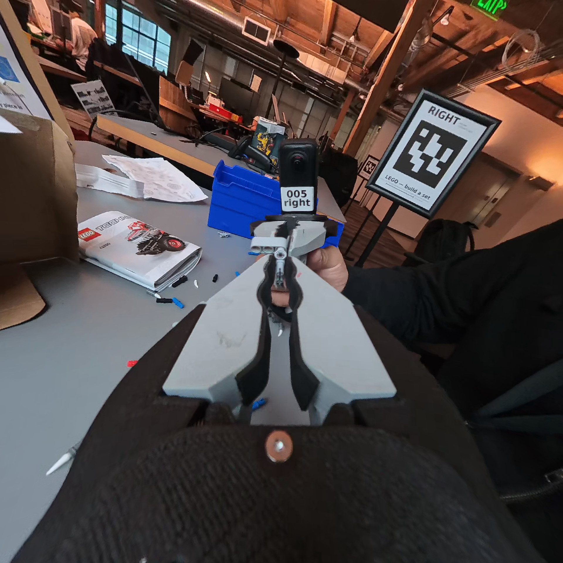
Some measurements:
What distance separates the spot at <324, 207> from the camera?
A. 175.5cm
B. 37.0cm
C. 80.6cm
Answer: C. 80.6cm
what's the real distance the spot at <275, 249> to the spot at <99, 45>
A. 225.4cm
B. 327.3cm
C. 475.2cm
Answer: C. 475.2cm
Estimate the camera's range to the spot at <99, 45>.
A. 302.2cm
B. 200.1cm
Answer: A. 302.2cm
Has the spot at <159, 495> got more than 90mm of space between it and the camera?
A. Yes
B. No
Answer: B. No
